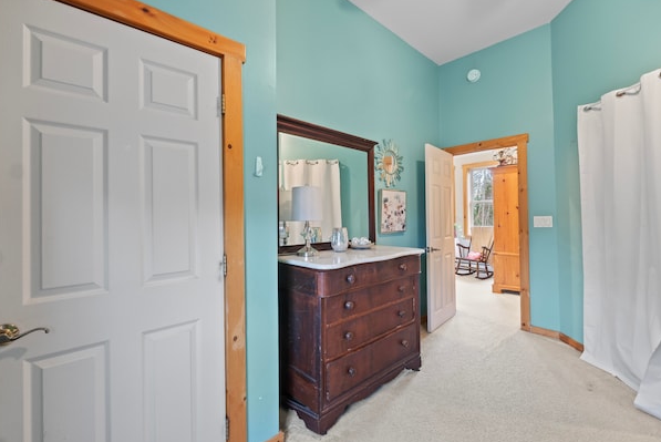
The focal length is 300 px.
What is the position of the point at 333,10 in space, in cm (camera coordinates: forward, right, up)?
(260, 3, 185)

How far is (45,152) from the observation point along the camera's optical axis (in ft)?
3.46

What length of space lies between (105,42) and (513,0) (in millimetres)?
3313

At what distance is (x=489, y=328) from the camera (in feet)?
10.9

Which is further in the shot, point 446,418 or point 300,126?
point 300,126

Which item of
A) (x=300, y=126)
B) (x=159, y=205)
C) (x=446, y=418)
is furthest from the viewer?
(x=300, y=126)

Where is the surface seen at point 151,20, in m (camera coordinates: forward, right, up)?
(1.22, -0.72, 0.81)

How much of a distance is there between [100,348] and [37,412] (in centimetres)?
24

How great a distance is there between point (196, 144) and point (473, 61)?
12.0ft

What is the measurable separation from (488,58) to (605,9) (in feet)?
3.89

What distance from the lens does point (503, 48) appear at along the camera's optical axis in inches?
133

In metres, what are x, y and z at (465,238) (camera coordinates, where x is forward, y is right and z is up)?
(6.96, 3.18, -0.41)

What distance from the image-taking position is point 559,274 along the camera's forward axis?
119 inches

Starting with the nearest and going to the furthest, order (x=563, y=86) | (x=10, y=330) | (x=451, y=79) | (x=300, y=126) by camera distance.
(x=10, y=330) → (x=300, y=126) → (x=563, y=86) → (x=451, y=79)

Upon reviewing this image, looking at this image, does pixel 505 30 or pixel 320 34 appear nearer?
pixel 320 34

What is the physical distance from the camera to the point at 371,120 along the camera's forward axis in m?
2.99

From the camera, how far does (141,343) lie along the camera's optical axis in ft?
4.08

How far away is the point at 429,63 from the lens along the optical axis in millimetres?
3790

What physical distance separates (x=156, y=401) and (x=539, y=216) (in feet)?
11.8

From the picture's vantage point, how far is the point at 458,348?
112 inches

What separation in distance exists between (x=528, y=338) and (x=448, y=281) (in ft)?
3.10

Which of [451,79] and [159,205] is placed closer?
[159,205]

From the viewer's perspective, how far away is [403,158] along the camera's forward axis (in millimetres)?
3401
